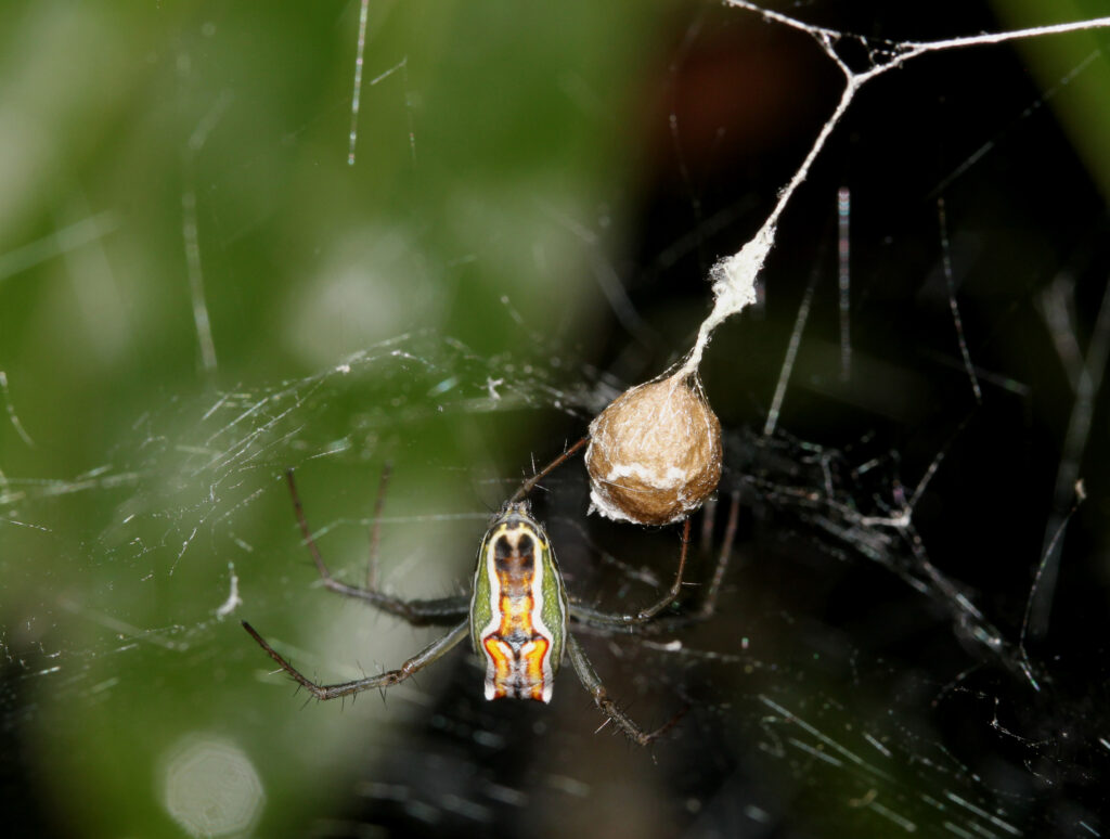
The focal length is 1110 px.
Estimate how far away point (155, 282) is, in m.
0.066
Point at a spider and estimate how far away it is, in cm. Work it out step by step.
Position in the image: (500, 611)
Endpoints: (243, 621), (702, 615)
Apparent size = sqrt((702 - 243)^2 + (621 - 615)^2) = 459 px
Physical size: about 2.6 cm
Depth = focal length * physical size / apparent size = 1110 * 2.6 / 459 = 6.3 cm
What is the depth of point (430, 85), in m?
0.068
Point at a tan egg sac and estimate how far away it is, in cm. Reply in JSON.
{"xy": [654, 453], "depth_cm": 5.6}
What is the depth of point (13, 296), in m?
0.063
